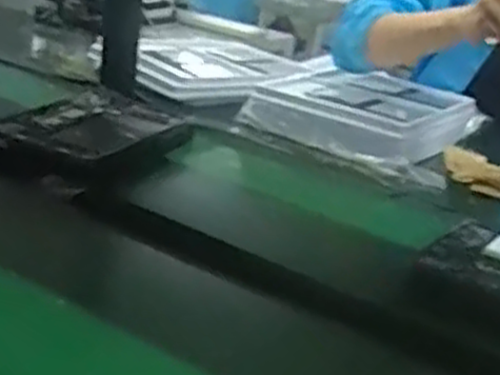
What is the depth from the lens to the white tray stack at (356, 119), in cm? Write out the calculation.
Edges: (251, 93), (465, 135)
Real span parallel to the image plane ≈ 33.2 cm
Span in pixels = sqrt((465 - 251)^2 + (135 - 93)^2) = 218 px
Focal length ≈ 820 px
Depth = focal length * real span / span in pixels = 820 * 33.2 / 218 = 124.9 cm
